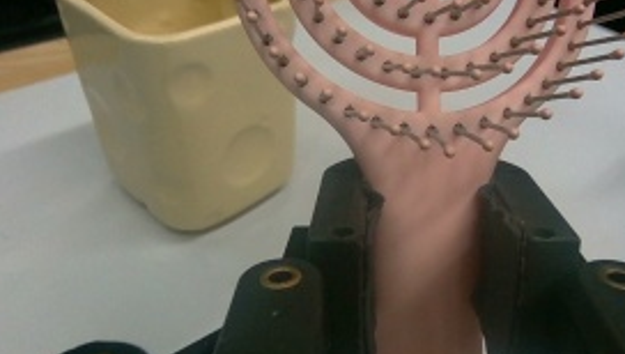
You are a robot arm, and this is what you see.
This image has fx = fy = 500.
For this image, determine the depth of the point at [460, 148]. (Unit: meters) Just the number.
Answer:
0.084
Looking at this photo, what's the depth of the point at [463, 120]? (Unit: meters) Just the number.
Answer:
0.083
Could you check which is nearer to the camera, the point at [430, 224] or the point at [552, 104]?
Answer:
point at [430, 224]
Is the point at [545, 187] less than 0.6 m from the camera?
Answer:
yes
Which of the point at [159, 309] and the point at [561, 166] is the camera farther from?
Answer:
point at [561, 166]
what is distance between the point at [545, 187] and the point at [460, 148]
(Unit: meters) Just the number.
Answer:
0.247
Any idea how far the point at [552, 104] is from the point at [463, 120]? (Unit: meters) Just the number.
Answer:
0.332
